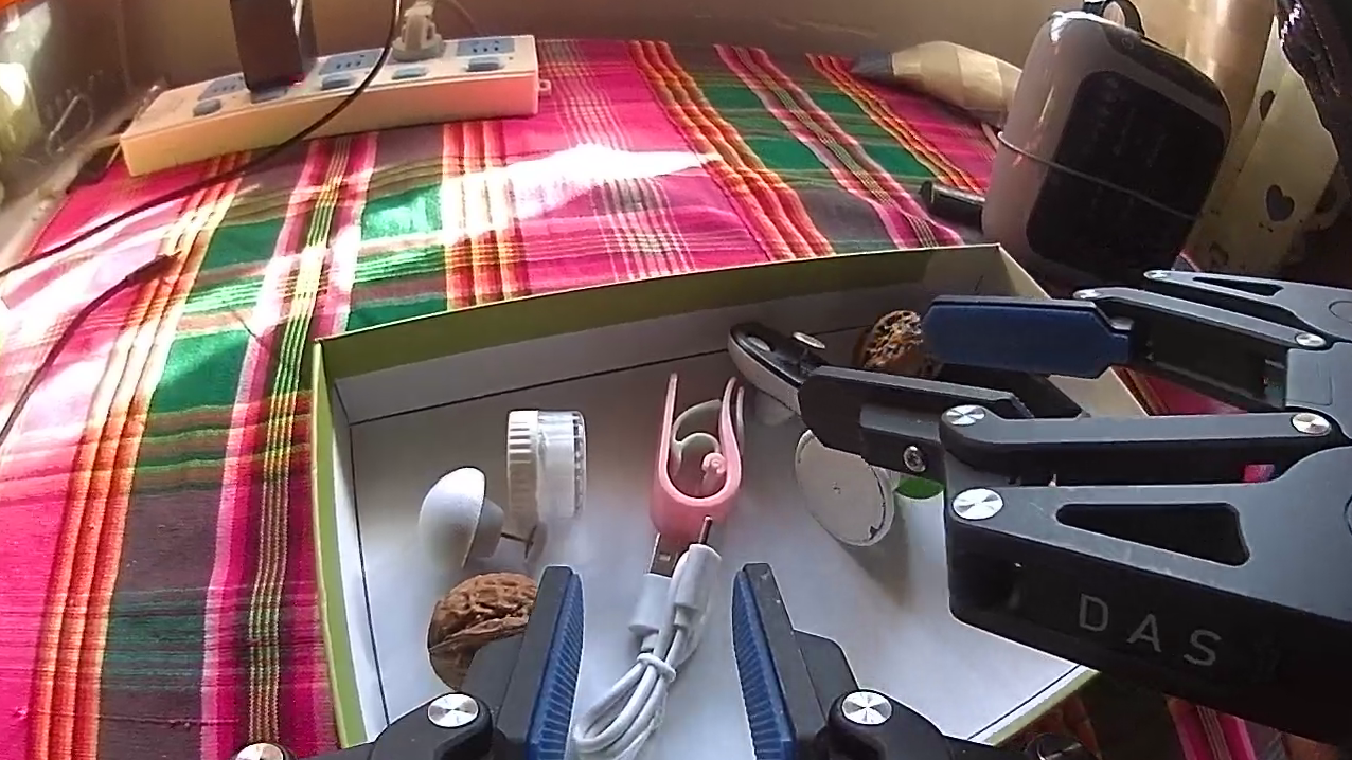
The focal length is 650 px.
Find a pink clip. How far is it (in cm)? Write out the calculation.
Pixel: (697, 466)
Edges: (657, 454), (741, 466)
Size in pixels = sqrt((741 - 657)^2 + (466 - 454)^2) = 85 px
Real size ≈ 2.1 cm
Distance = focal length * real size / size in pixels = 650 * 2.1 / 85 = 16.1 cm
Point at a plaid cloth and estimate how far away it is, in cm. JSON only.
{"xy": [114, 623], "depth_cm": 12.9}
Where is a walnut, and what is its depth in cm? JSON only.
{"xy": [485, 609], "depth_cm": 12.6}
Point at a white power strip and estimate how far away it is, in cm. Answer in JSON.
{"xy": [480, 78], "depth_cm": 29.8}
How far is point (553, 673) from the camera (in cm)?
8.9
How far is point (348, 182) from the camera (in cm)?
26.8
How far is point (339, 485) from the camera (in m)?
0.148
